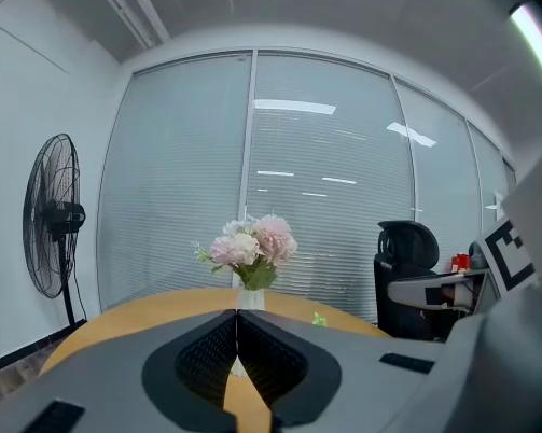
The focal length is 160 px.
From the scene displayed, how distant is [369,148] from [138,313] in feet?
4.697

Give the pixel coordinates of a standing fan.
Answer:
[54,224]

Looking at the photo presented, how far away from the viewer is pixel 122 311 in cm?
35.2

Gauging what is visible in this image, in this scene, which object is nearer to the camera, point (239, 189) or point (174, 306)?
point (174, 306)

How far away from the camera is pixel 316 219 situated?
2.955 feet

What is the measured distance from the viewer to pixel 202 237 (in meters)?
0.850

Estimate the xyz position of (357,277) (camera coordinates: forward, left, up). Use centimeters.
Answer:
(88.6, -51.4, -34.5)

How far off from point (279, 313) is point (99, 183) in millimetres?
1493

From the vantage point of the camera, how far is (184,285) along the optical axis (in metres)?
0.817

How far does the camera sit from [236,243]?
8.35 inches

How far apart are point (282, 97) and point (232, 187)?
683mm

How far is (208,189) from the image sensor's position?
2.861 feet

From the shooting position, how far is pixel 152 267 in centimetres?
81.8

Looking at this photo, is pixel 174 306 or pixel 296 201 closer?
pixel 174 306

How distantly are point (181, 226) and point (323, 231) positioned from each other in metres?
0.810

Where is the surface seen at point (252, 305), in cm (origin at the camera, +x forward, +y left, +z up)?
(27.4, 3.0, -16.4)

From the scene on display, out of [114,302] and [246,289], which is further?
[114,302]

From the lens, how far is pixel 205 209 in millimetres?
863
